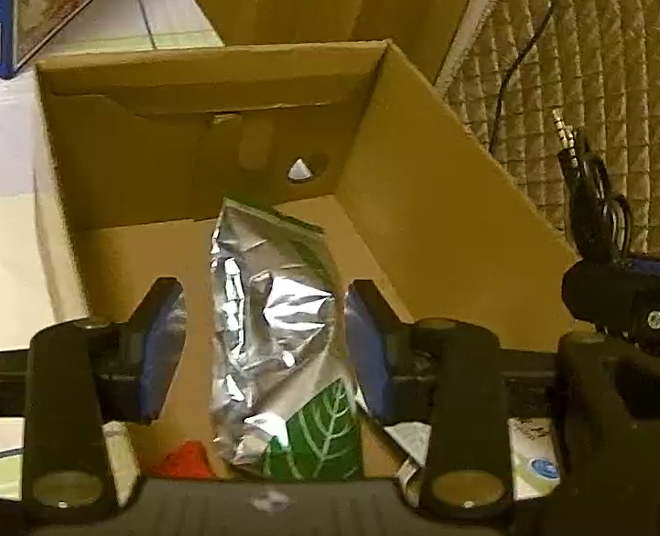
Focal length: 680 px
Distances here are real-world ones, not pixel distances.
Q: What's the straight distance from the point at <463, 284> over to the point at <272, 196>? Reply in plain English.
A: Just about 14.2 centimeters.
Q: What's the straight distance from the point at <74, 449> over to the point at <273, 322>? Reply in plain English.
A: Just about 27.9 centimeters.
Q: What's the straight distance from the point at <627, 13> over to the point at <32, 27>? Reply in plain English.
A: Just about 60.5 centimeters.
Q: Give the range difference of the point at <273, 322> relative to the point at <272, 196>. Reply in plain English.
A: Something like -8.5 centimeters.
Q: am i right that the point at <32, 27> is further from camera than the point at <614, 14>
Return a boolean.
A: false
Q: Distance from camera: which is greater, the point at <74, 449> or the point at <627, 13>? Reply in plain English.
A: It's the point at <627, 13>.
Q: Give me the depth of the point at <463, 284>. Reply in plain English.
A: 36.1 centimeters from the camera.
